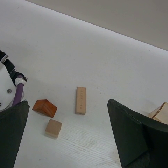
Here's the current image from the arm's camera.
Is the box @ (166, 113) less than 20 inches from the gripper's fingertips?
Yep
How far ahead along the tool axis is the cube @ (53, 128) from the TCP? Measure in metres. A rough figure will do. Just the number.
0.04
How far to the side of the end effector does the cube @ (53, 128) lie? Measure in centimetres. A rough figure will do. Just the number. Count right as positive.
-4
